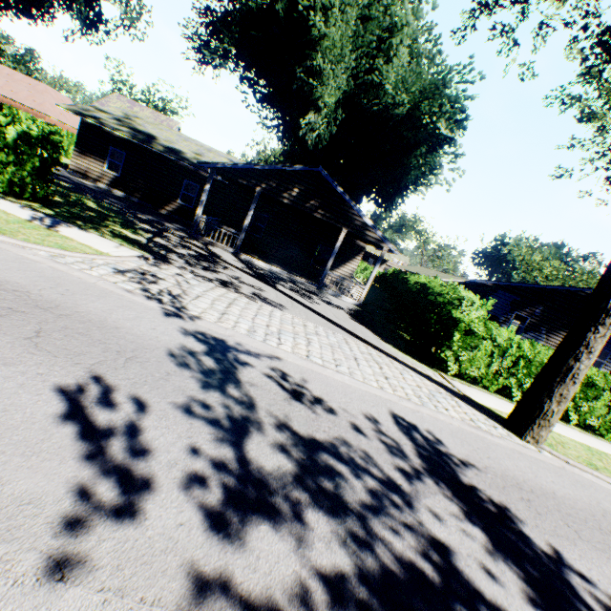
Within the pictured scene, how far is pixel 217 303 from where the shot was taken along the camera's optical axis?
7543mm

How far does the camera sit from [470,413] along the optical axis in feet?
25.2

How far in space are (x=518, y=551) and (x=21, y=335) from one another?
6.49m

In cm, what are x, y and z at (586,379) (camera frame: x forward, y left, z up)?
(1080, -994, -262)

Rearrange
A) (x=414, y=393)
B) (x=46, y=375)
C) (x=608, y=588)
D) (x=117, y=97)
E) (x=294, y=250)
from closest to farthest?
(x=46, y=375) < (x=608, y=588) < (x=414, y=393) < (x=294, y=250) < (x=117, y=97)

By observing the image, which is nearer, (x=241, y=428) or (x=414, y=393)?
(x=241, y=428)

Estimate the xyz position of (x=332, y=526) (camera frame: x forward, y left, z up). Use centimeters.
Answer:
(294, -26, -213)

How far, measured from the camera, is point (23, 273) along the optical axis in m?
5.04

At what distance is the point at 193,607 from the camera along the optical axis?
194cm

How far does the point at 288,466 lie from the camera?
344 cm

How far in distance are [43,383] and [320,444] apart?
125 inches

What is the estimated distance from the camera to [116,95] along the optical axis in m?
50.3

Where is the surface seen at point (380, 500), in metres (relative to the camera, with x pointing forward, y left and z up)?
(3.53, -0.87, -2.25)

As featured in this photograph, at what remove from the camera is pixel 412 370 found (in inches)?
365

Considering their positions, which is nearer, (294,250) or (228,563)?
(228,563)

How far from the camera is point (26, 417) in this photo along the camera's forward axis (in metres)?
2.67

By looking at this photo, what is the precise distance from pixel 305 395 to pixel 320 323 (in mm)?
5250

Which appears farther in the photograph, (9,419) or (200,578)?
(9,419)

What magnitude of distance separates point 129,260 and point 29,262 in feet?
8.03

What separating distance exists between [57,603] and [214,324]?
482 cm

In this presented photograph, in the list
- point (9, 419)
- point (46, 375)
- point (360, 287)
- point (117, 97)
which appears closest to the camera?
point (9, 419)

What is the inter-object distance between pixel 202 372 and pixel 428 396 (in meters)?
5.67

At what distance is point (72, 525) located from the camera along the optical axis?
6.83ft
